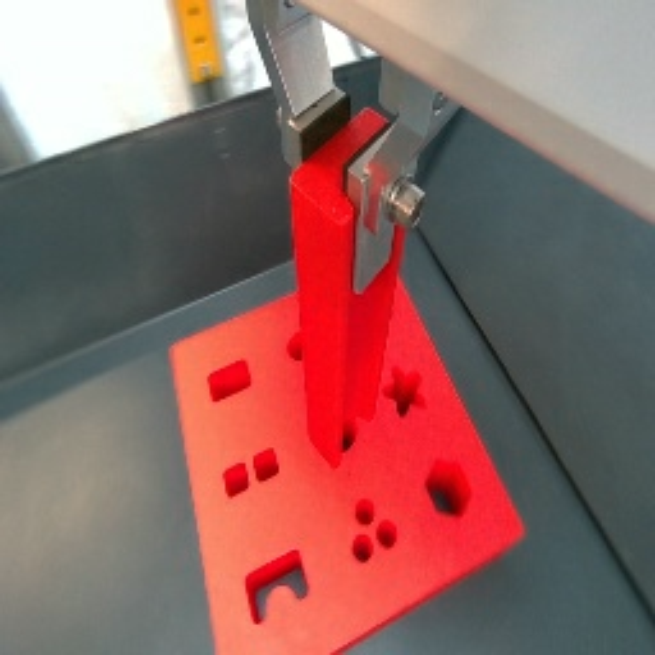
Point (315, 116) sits 125 mm from the camera.
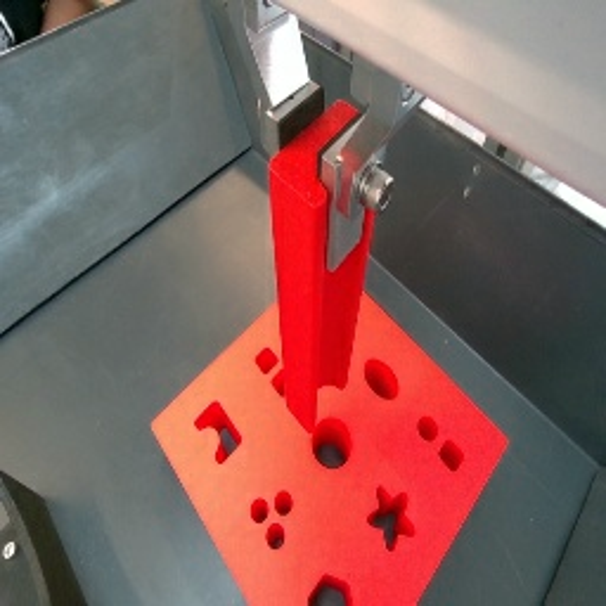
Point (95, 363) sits 419 mm from the camera.
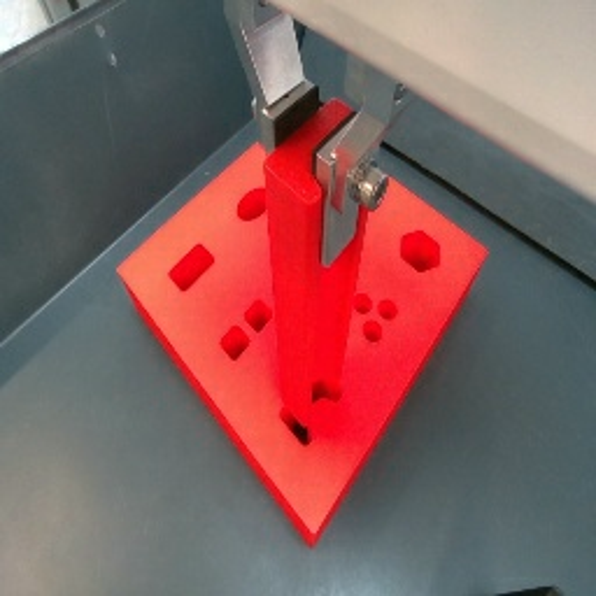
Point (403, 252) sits 332 mm from the camera.
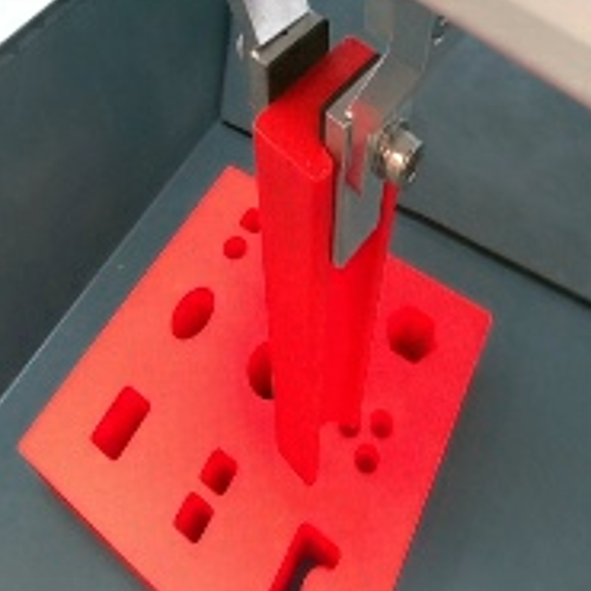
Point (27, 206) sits 377 mm from the camera.
